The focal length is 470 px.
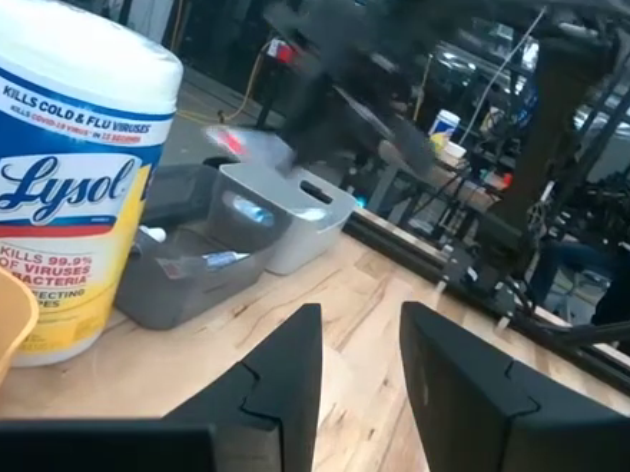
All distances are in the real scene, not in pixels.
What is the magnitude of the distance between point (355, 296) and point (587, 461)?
553 millimetres

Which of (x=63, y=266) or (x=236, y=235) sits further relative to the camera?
(x=236, y=235)

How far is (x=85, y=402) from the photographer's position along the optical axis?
0.297 meters

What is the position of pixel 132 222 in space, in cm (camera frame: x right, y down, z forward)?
(-11.7, -0.9, 29.9)

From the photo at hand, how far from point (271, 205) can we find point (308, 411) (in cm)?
45.1

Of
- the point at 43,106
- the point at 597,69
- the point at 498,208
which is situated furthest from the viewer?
the point at 498,208

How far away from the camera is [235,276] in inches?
17.54

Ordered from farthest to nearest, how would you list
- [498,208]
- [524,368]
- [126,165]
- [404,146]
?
1. [498,208]
2. [404,146]
3. [126,165]
4. [524,368]

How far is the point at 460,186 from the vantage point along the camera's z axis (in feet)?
6.385

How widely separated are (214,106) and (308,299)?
15.550 feet

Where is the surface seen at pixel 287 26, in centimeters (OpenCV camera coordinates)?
(-2.1, -16.2, 35.6)

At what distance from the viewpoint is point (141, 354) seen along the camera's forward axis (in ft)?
1.163

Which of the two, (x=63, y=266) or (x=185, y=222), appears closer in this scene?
(x=63, y=266)

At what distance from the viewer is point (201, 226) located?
0.571 metres

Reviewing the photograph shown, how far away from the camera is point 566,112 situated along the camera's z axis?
0.547 metres

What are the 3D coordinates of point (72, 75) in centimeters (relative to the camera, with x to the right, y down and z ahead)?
(-11.8, -7.8, 22.6)

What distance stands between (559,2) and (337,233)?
0.381 m

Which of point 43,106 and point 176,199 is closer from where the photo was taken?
point 43,106

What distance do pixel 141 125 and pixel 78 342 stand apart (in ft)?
0.525

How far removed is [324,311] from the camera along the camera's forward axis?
527 mm

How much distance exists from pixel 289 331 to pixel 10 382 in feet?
0.923

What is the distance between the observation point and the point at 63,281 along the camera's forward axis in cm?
27.8

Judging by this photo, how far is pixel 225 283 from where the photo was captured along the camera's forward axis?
435 mm
